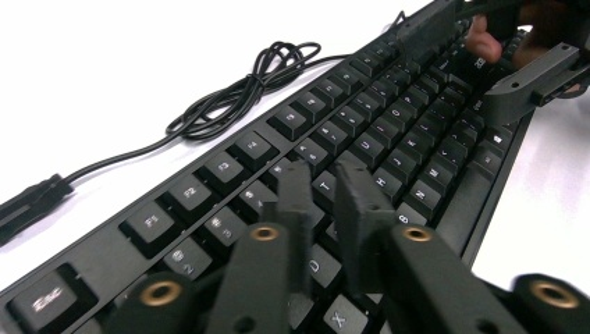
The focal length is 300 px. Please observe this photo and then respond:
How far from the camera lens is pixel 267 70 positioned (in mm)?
220

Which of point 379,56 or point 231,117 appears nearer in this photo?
point 231,117

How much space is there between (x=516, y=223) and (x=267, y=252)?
0.17 m

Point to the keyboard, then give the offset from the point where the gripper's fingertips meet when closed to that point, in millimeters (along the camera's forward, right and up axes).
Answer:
(390, 132), offset (61, 45, 27)

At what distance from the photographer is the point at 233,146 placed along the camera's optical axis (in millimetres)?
148

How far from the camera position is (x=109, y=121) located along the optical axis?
6.64 inches

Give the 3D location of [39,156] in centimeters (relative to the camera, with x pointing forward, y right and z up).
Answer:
(14.8, -12.6, 0.5)

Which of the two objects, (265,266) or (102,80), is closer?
(265,266)

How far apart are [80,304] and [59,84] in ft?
0.46

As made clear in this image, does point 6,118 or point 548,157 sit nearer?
point 6,118

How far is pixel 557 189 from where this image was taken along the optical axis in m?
0.20

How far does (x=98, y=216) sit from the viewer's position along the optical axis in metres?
0.14

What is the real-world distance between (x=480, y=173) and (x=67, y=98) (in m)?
0.24

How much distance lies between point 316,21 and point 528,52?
0.16 m

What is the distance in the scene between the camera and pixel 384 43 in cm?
23.0

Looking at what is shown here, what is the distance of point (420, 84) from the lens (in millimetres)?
210

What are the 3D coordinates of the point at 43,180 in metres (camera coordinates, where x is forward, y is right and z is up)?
(0.131, -0.110, -0.006)

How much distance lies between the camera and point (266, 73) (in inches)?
8.29
